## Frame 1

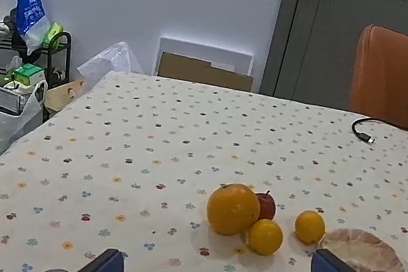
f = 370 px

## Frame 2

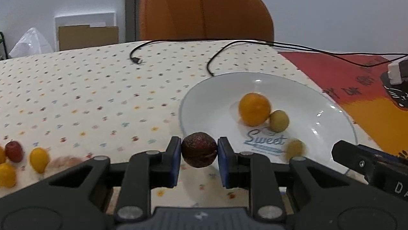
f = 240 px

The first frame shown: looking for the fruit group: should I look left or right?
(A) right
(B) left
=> (A) right
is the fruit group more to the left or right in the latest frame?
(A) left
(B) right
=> (A) left
